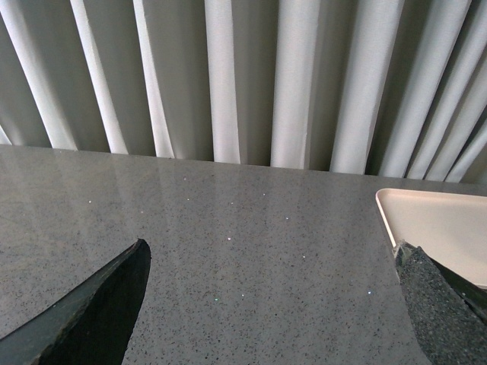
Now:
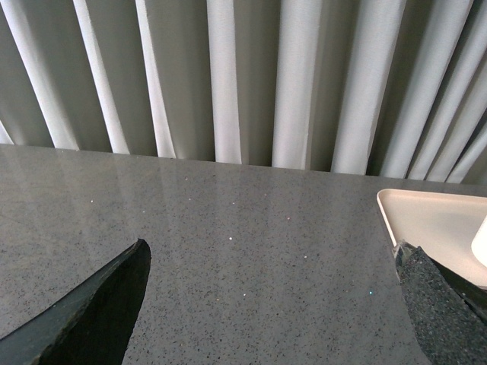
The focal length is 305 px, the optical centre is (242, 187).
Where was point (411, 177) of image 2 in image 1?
[410, 176]
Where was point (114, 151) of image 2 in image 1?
[112, 151]
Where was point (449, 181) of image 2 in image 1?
[448, 180]
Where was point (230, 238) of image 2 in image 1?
[229, 238]
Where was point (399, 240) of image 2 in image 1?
[399, 240]
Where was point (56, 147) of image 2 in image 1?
[54, 147]
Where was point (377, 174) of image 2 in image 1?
[376, 173]
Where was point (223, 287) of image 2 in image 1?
[221, 287]
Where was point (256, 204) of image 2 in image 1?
[254, 204]
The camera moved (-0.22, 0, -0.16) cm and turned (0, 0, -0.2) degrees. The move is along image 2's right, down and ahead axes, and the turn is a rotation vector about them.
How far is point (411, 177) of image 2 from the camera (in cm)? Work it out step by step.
In image 1: (410, 176)
Lens distortion: small
With the camera's turn undone = (410, 176) rotated by (0, 0, 0.2) degrees = (410, 177)
Disparity in x = 410 - 411 = -1 px, too small to triangulate
Estimated depth ≈ 64.1 cm
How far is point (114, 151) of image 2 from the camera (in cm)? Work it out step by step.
In image 1: (112, 151)
Lens distortion: small
With the camera's turn undone = (112, 151) rotated by (0, 0, 0.2) degrees = (112, 151)
Disparity in x = 112 - 114 = -2 px, too small to triangulate
Estimated depth ≈ 73.4 cm
